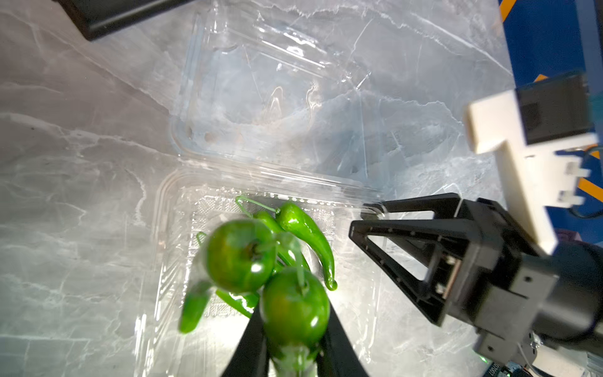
Tell me how far into the scene point 94,103 sits, measured from the camera. Answer: about 15.0 centimetres
what depth is point 89,195 at Answer: about 15.0 centimetres
Range to point 186,221? Answer: about 17.3 centimetres
Report the depth value at point 313,104. Answer: about 21.3 centimetres
Give me the range from the camera to point 160,341. Answer: about 16.8 centimetres
